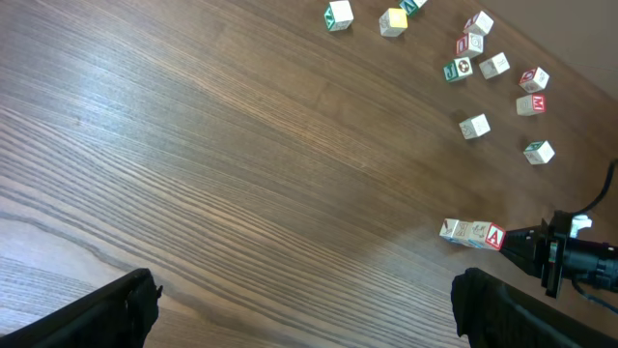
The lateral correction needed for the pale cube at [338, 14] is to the right.
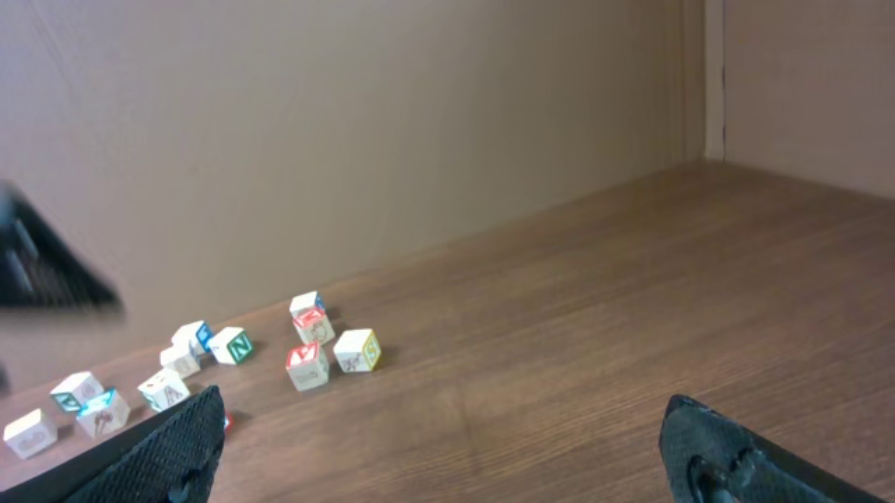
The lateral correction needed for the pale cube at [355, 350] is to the left.
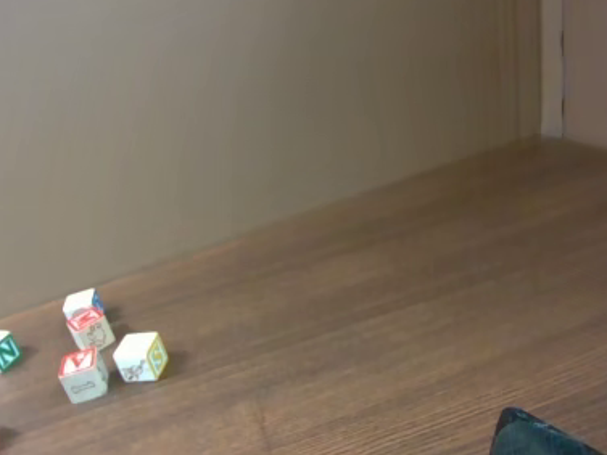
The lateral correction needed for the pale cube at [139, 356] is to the left.
